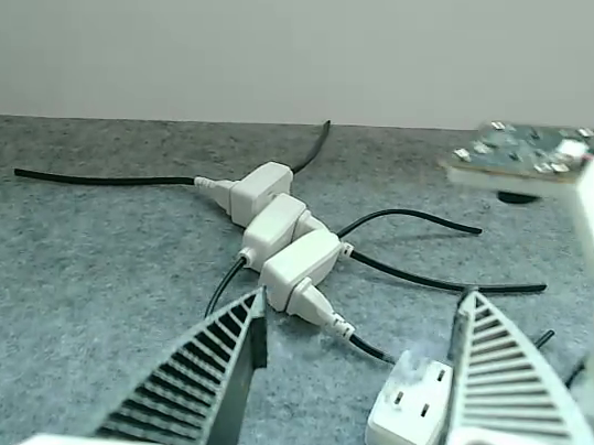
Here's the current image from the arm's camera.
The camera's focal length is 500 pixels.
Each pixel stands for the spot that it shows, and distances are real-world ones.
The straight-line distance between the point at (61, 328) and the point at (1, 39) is 268 millimeters.
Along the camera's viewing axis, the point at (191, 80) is 434 millimeters out.
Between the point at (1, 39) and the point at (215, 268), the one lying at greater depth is the point at (1, 39).
